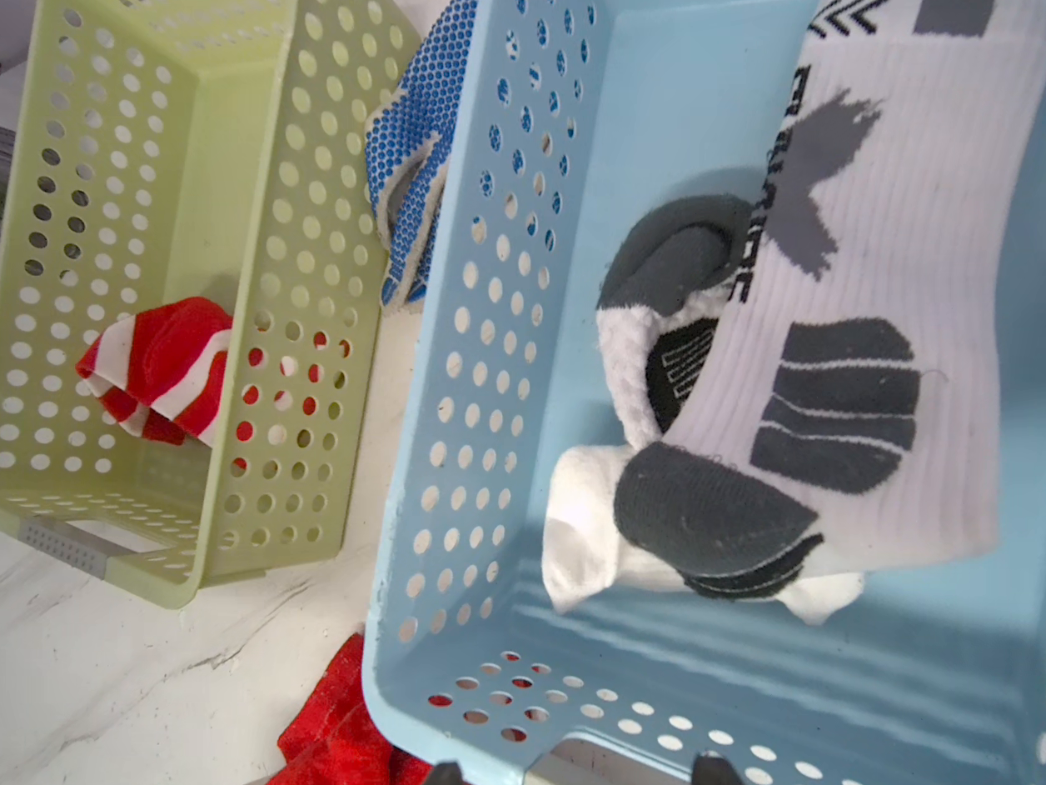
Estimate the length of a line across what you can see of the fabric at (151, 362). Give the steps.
Real size ≈ 7.4 cm
Endpoints: (142, 437), (159, 308)
Size in pixels = sqrt((159 - 142)^2 + (437 - 308)^2) = 130 px
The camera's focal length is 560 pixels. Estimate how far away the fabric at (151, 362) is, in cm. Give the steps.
Distance from the camera = focal length * real size / size in pixels = 560 * 7.4 / 130 = 31.9 cm
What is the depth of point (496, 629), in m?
0.246
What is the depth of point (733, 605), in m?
0.223
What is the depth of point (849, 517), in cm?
14.8
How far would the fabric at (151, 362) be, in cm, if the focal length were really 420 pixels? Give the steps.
Distance from the camera = focal length * real size / size in pixels = 420 * 7.4 / 130 = 23.9 cm
